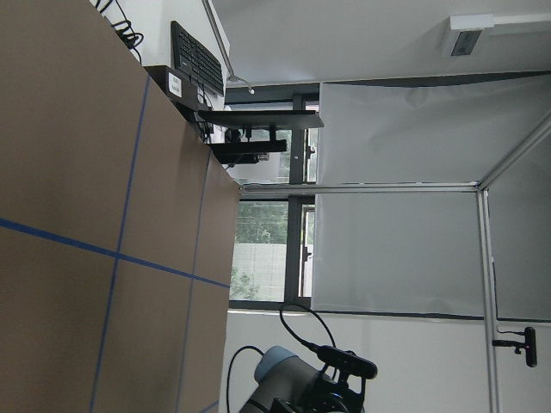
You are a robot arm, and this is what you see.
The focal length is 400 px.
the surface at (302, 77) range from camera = 3.03 metres.
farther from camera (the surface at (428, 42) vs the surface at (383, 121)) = The surface at (383, 121).
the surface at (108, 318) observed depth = 0.72 metres.
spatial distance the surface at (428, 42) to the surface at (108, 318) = 2.56 metres.
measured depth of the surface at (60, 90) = 0.59 metres.
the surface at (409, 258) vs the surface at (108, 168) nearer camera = The surface at (108, 168).
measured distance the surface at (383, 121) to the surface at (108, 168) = 2.56 metres.
